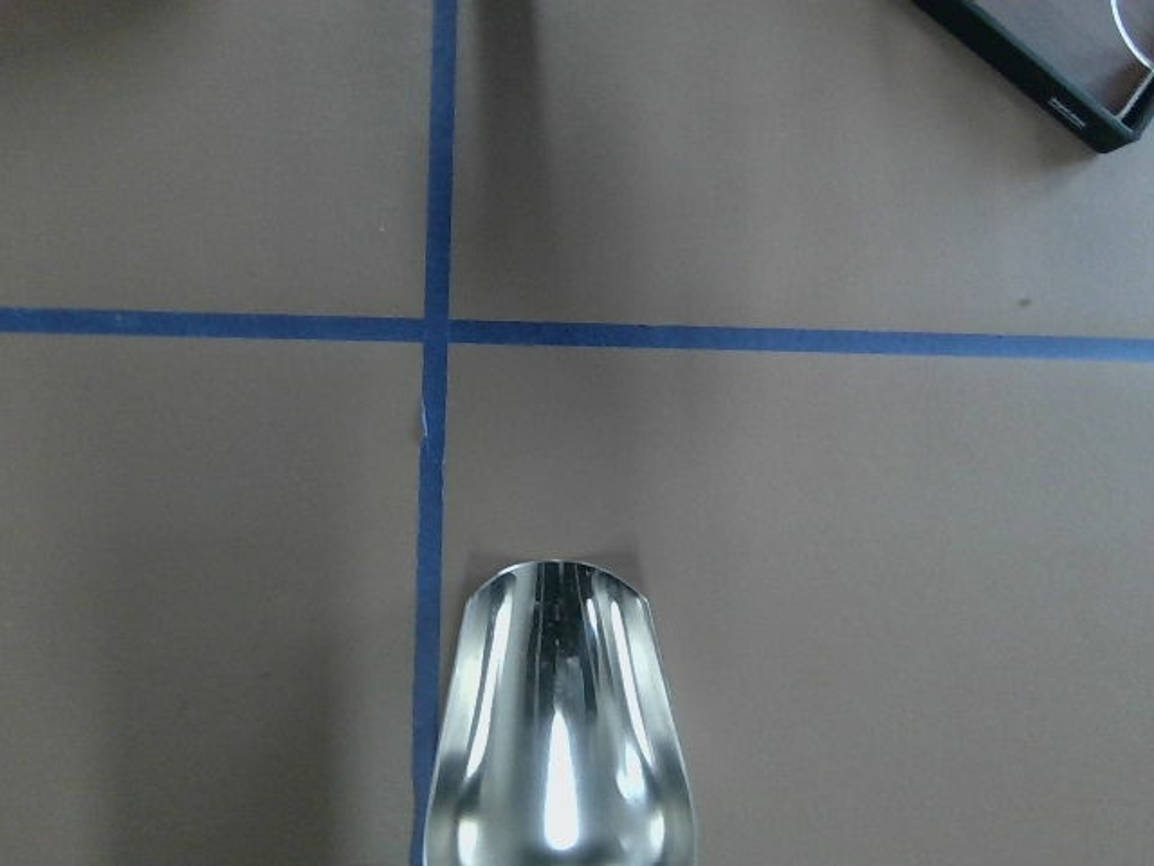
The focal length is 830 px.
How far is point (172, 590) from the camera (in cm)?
32.7
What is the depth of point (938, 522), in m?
0.366
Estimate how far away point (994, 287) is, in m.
0.377
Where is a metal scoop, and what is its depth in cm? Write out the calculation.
Position in the image: (550, 724)
Edges: (446, 713), (671, 713)
Span in the image = 671 - 446 = 225 px
Real span ≈ 8.9 cm
Distance = focal length · real span / span in the image = 830 · 8.9 / 225 = 32.8 cm
